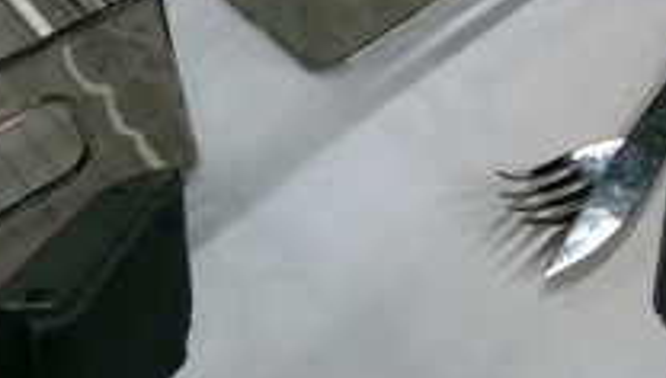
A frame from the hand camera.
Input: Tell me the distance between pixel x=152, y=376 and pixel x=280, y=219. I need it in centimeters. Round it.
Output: 14 centimeters
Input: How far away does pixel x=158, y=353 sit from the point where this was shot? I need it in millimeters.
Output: 89 millimeters
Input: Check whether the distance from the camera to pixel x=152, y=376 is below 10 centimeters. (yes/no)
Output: yes
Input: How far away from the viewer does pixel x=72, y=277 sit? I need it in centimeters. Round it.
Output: 7 centimeters
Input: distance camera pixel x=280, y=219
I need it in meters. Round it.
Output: 0.22 meters
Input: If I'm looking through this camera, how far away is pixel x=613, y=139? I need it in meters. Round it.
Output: 0.24 meters
